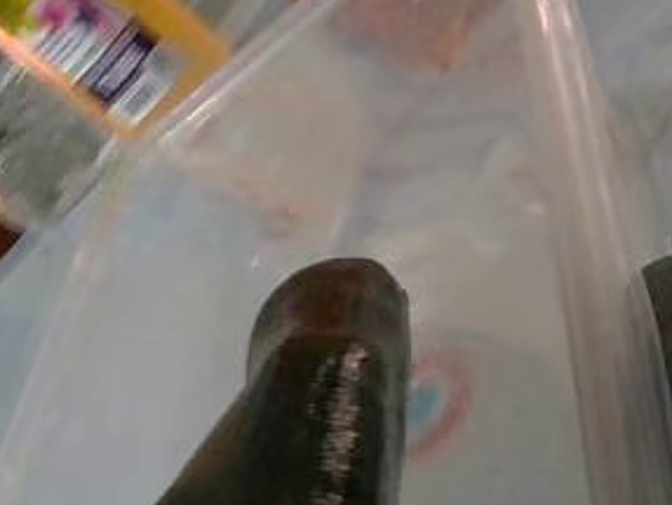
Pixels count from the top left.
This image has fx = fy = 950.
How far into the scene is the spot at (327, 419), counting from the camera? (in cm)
7.0 centimetres

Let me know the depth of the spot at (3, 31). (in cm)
31.3 centimetres

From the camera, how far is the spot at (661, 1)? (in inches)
6.9 inches

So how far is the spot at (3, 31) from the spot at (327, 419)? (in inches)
10.9 inches

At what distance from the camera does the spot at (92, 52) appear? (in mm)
318 millimetres

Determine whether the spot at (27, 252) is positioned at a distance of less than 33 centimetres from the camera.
No

